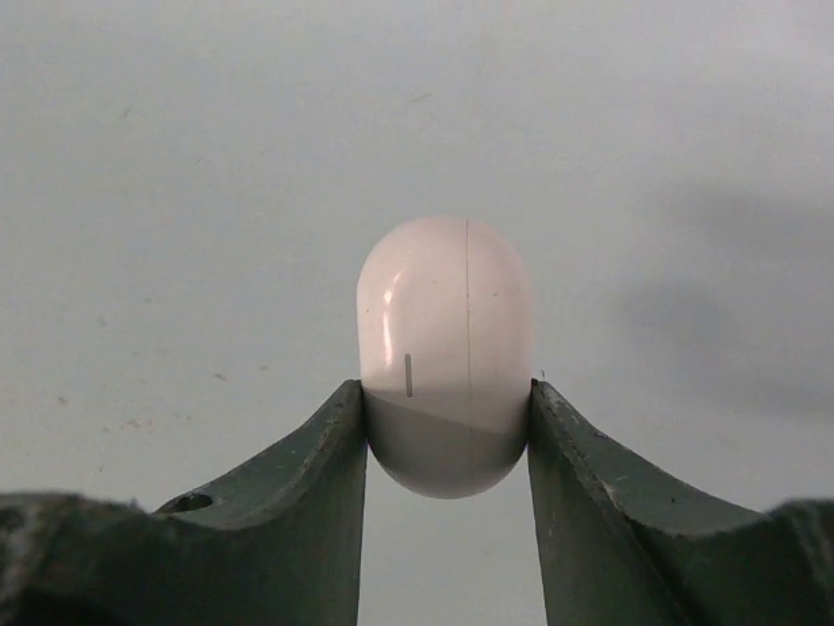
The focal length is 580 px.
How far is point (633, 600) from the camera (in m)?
0.06
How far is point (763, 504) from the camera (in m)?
0.29
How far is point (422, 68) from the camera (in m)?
0.24
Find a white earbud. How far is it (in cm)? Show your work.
Location: (445, 323)
Opposite edges: (441, 216), (453, 497)
Size in the image = sqrt((453 - 441)^2 + (497 - 216)^2) = 281 px
Real size ≈ 6.4 cm
Distance = focal length * real size / size in the image = 580 * 6.4 / 281 = 13.2 cm
